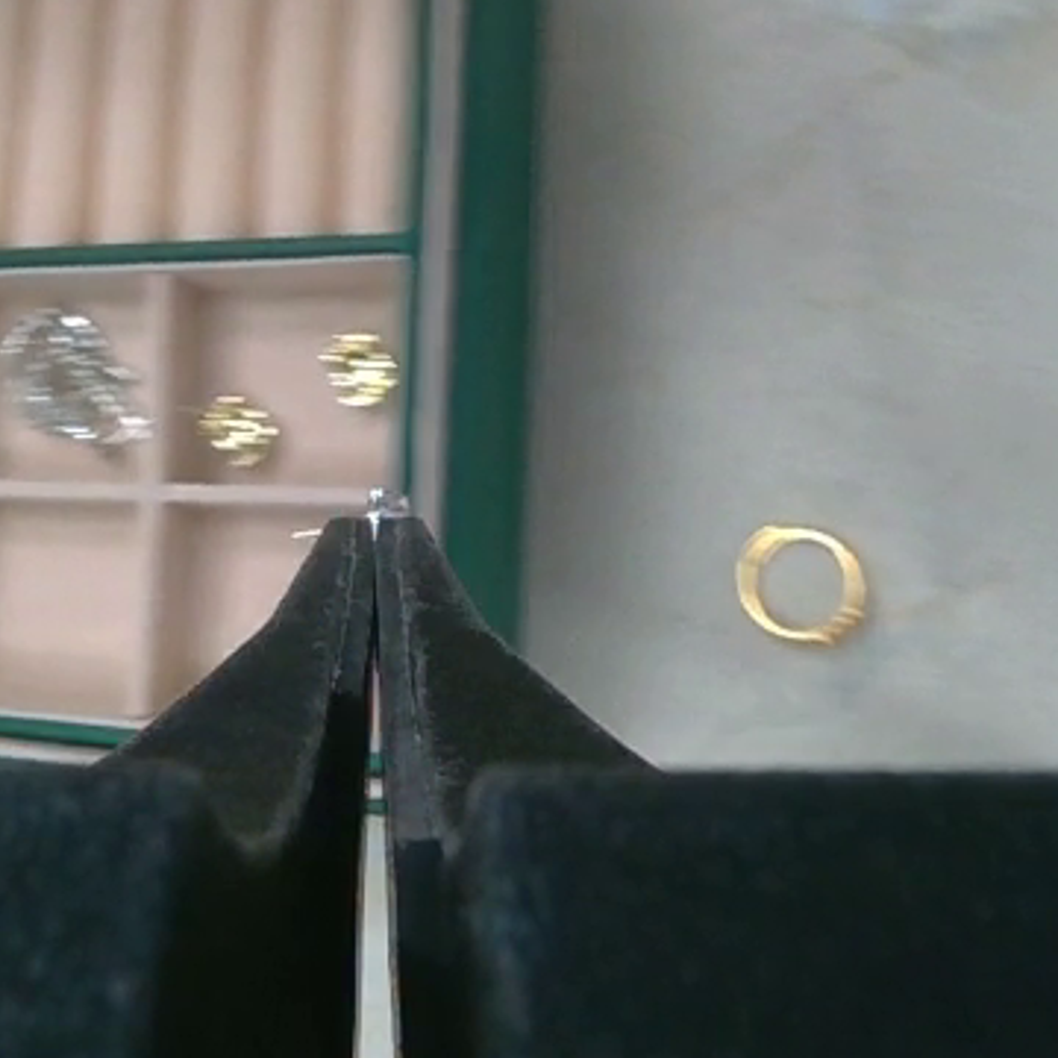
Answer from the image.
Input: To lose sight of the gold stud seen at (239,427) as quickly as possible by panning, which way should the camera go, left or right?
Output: right
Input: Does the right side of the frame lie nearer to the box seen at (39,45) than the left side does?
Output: no
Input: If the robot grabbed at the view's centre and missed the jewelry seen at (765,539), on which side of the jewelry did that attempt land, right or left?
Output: left
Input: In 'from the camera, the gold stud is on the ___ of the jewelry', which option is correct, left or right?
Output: left
